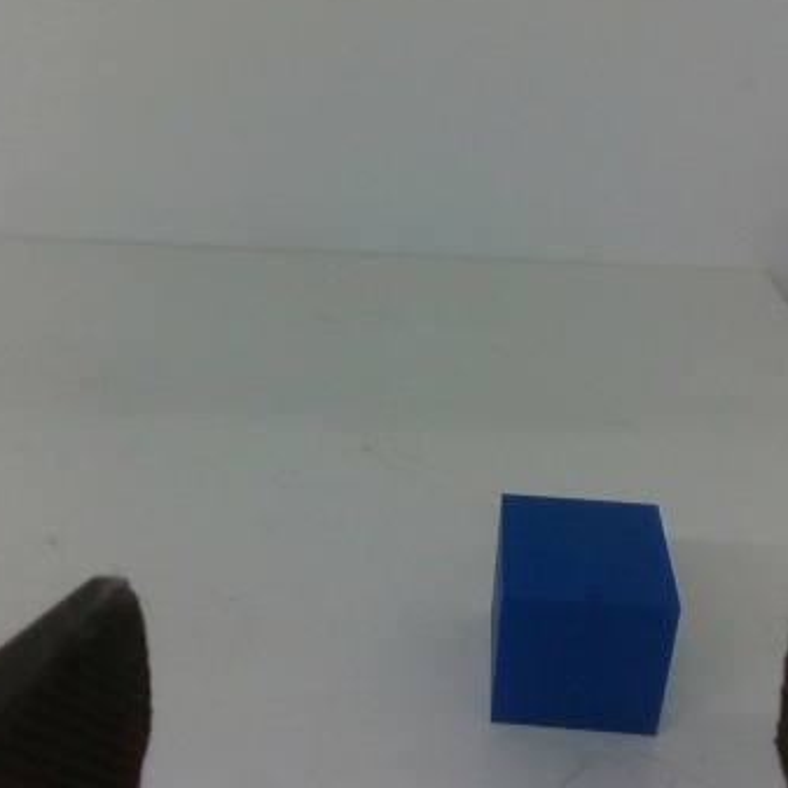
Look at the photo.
find the forward offset of the blue cube from the fingertips along the tool axis
In cm, please.
roughly 15 cm
Looking at this frame, should the TCP go left to align with the blue cube? Return a boolean.
false
